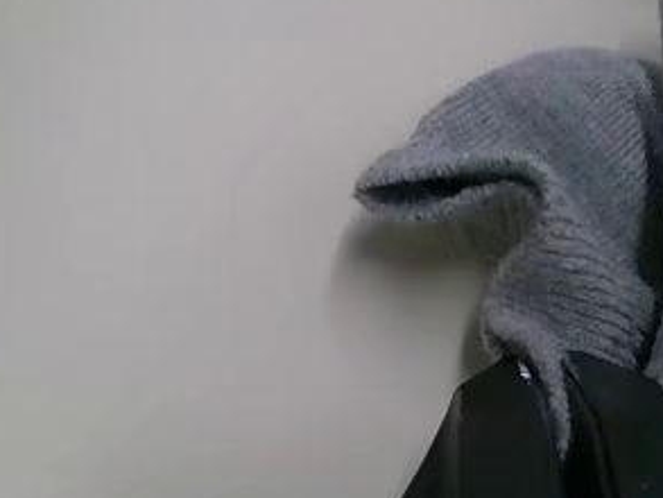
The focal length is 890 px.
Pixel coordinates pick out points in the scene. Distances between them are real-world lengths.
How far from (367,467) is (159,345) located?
0.03 metres

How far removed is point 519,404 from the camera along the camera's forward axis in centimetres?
8.2

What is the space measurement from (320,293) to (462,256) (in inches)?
0.68

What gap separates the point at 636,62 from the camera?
0.377 feet

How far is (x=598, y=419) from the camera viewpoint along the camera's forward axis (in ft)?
0.25

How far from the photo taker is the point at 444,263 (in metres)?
0.10

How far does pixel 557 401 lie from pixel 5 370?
0.183 feet

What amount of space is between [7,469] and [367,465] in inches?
1.40

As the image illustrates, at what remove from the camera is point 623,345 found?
0.10m

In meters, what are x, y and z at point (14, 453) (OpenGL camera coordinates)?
(-0.031, -0.020, -0.091)

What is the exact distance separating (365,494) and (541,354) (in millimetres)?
24

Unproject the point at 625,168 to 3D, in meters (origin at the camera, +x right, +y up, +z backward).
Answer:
(0.037, 0.010, -0.108)

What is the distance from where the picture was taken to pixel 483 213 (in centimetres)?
10.3

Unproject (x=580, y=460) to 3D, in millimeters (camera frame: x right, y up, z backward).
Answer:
(22, -19, -75)

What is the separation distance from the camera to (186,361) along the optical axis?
0.10 metres

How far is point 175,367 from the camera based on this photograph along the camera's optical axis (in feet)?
0.32

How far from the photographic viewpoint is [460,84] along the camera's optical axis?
12.1 cm

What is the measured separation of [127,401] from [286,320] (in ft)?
0.06
